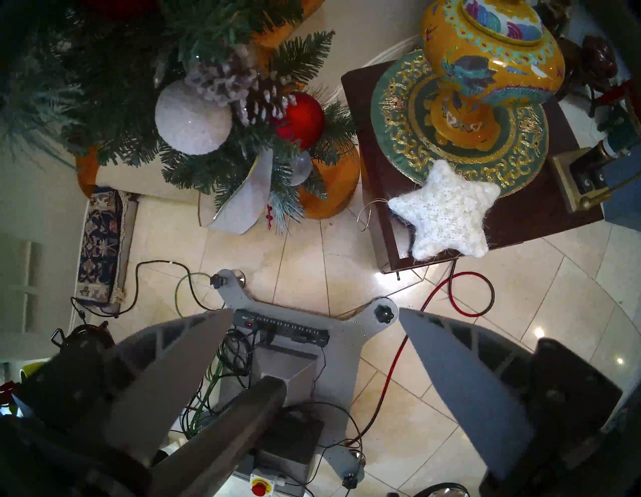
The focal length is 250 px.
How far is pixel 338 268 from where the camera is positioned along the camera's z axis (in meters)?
1.017

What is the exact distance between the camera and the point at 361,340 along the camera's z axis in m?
0.869

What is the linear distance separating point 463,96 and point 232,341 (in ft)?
3.398

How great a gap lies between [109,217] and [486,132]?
161.8cm

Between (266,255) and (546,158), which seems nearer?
(546,158)

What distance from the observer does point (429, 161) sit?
0.309 meters

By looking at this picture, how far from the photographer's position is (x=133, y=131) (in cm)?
21.4

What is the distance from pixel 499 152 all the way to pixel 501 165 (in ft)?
0.062

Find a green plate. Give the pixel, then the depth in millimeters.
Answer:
[392,115], 327 millimeters

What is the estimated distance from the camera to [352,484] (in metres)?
0.745

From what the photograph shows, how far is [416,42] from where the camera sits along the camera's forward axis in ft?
3.159

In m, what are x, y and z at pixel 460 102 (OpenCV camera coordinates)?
(0.175, -0.173, 0.265)

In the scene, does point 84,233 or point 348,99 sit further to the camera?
point 84,233

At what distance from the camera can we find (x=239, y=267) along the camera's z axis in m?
1.120

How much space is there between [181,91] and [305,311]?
3.084ft

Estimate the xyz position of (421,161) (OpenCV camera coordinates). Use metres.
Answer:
(0.139, -0.111, 0.311)

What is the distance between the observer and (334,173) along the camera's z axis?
88.5 centimetres
